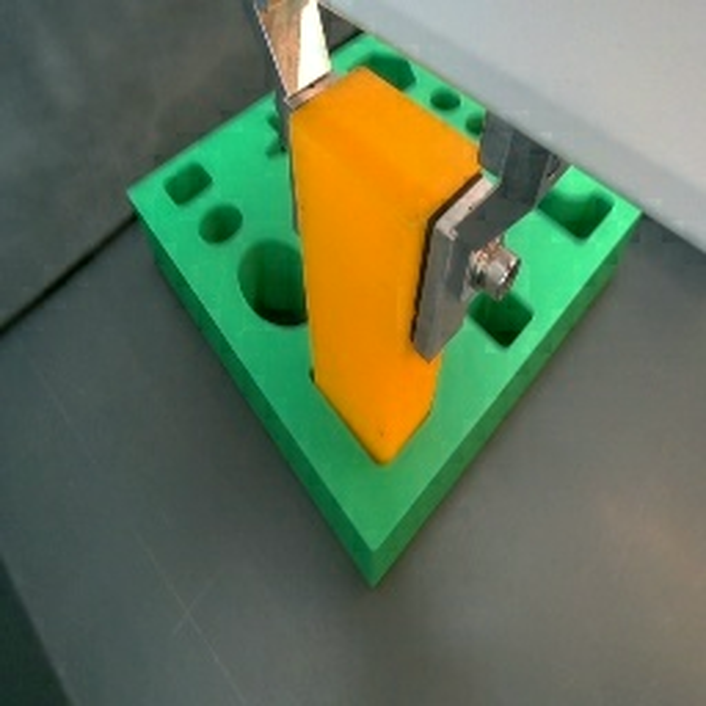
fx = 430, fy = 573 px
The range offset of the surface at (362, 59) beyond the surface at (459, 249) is 0.209 m.
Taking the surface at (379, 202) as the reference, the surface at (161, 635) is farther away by 0.092 m.
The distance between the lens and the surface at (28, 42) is 0.280 m.
